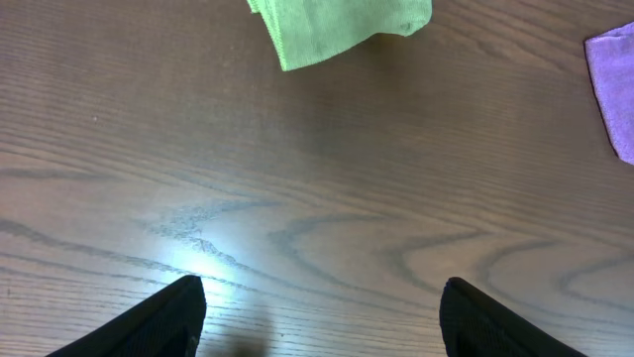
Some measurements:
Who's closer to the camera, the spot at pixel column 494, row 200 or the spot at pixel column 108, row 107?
spot at pixel column 108, row 107

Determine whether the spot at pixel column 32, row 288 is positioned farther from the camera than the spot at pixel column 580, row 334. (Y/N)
N.

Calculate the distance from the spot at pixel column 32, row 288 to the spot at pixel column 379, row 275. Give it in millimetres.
310

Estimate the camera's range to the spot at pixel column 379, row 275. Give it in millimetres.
318

